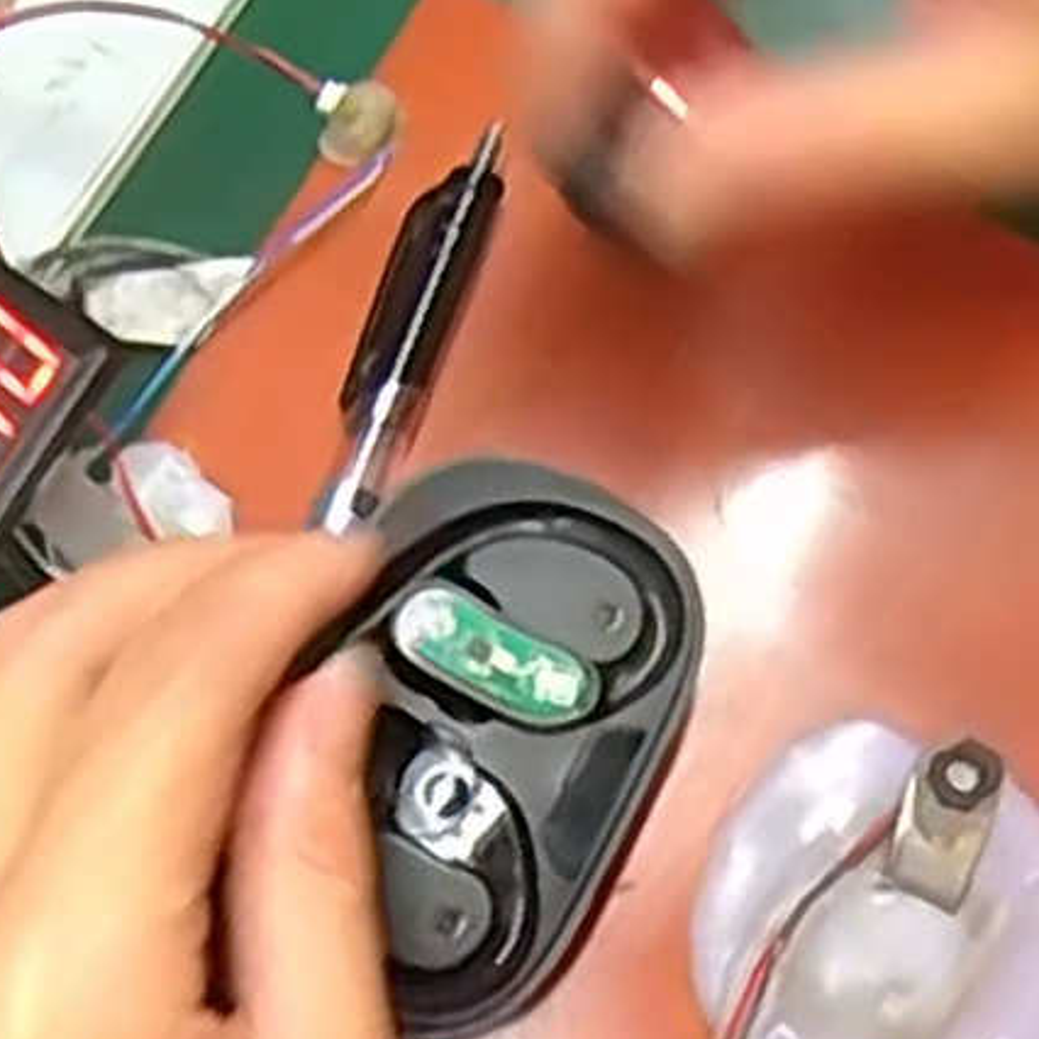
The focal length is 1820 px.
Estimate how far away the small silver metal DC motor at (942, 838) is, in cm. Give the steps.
Edges: (974, 740), (915, 898)
Actual size ≈ 2.7 cm
Size in the image = sqrt((974 - 915)^2 + (898 - 740)^2) = 169 px
Depth = focal length * actual size / size in the image = 1820 * 2.7 / 169 = 29.1 cm
